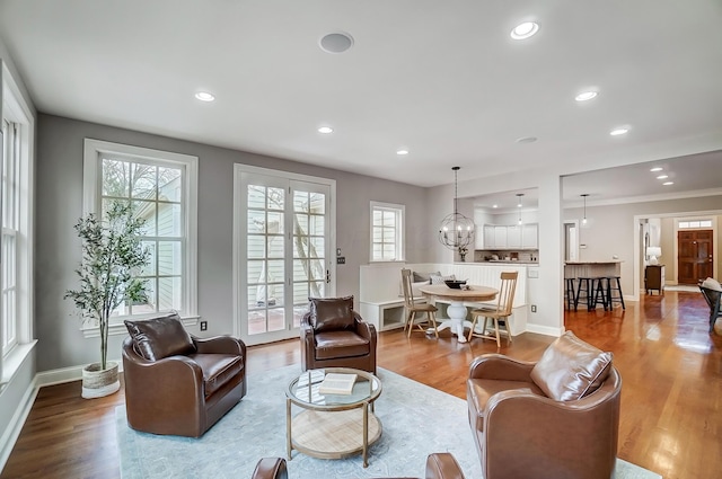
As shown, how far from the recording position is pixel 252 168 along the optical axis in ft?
15.6

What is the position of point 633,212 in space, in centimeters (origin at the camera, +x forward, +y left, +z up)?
(877, -680, 68)

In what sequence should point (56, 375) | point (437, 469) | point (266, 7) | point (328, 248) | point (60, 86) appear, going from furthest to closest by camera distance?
point (328, 248), point (56, 375), point (60, 86), point (266, 7), point (437, 469)

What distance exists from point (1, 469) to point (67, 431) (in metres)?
0.46

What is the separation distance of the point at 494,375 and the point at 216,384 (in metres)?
1.98

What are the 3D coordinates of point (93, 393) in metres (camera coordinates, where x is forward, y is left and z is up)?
(3.12, 2.38, -1.37)

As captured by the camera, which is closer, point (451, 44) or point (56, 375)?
point (451, 44)

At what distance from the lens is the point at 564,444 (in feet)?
5.67

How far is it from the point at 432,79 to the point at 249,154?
2.90 m

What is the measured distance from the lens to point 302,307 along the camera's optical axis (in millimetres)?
5273

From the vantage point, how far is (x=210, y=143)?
4.37 meters

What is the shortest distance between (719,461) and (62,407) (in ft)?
15.7

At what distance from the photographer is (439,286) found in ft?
17.9

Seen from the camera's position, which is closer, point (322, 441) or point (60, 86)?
point (322, 441)

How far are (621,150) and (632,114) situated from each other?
1486 mm

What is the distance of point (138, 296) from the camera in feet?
10.8

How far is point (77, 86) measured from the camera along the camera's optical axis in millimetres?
2871

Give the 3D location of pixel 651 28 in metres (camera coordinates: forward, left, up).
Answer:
(2.10, -1.73, 1.26)

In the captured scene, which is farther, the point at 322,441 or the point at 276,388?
the point at 276,388

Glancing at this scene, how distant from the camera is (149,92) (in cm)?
298

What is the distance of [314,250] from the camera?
5.40m

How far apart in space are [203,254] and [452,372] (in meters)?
3.22

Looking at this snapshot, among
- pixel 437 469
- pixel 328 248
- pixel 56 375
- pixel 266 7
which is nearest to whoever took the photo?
pixel 437 469
